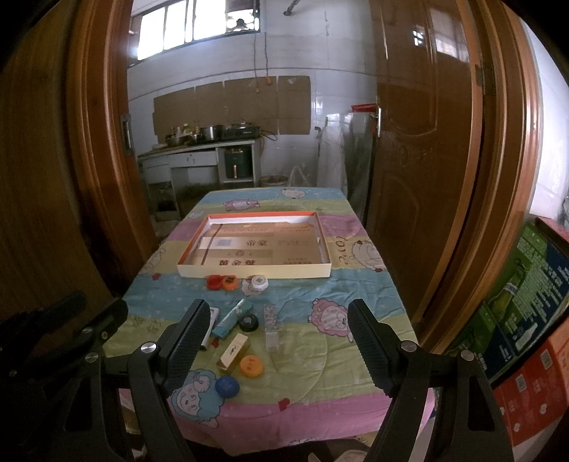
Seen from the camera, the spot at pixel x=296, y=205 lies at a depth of 2 feet.
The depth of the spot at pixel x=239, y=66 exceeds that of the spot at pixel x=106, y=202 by 5 feet.
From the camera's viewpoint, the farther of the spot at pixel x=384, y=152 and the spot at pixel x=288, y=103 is the spot at pixel x=288, y=103.
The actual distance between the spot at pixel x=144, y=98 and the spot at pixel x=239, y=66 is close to 4 feet.
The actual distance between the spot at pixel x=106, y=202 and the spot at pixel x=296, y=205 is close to 2 feet.
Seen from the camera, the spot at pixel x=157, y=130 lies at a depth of 7 feet.
